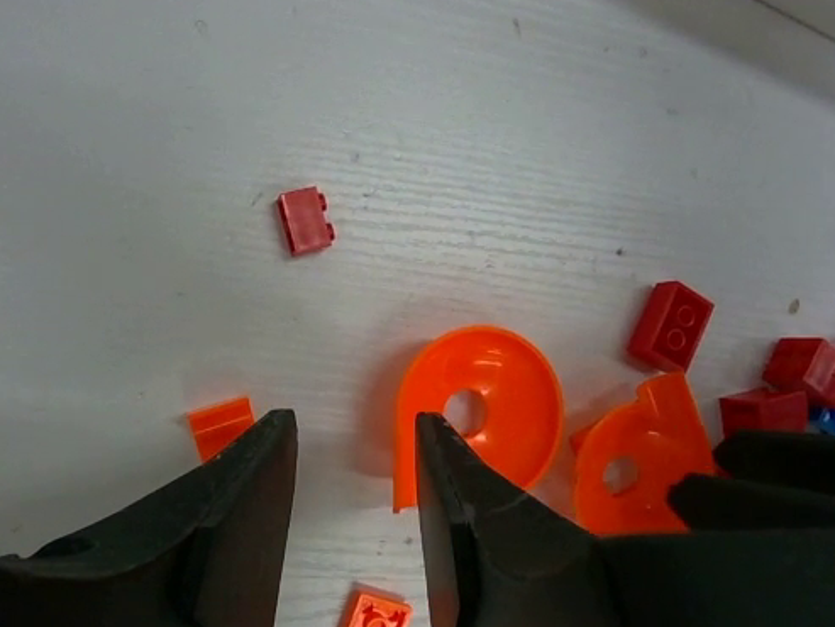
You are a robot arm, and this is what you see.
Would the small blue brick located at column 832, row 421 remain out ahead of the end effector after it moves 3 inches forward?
nope
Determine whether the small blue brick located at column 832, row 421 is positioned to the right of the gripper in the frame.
yep
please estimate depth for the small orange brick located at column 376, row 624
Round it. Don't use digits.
seven inches
